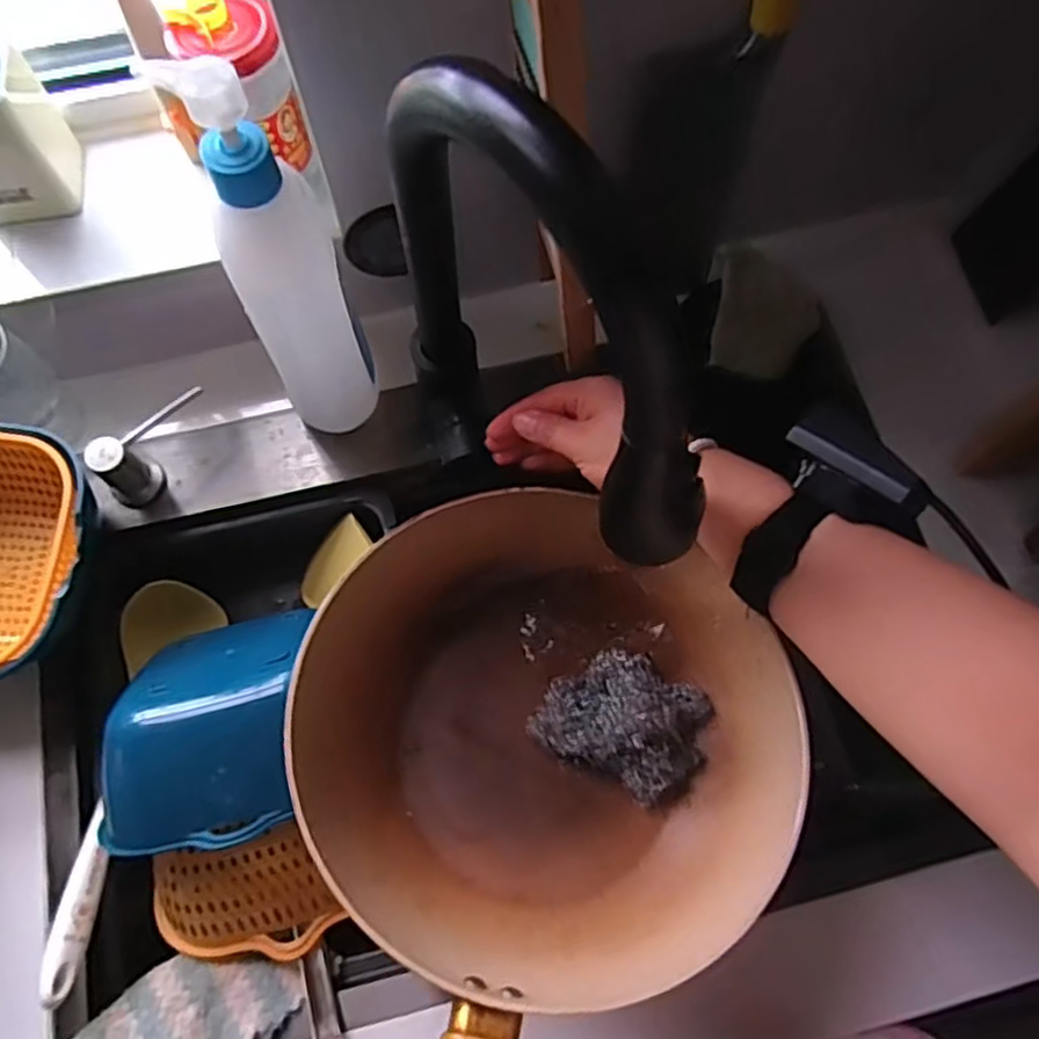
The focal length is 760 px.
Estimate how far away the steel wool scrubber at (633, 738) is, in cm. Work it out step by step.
Endpoints: (553, 679), (701, 769)
Physical size ≈ 10.8 cm
Size in the image = √((701 − 553)² + (769 − 679)²) = 173 px
Distance from the camera = focal length × physical size ÷ size in the image = 760 × 10.8 ÷ 173 = 47.4 cm
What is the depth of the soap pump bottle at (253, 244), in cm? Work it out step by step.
Endpoints: (191, 59), (355, 430)
Physical size ≈ 26.0 cm
Size in the image = √((355 − 191)² + (430 − 59)²) = 406 px
Distance from the camera = focal length × physical size ÷ size in the image = 760 × 26.0 ÷ 406 = 48.7 cm
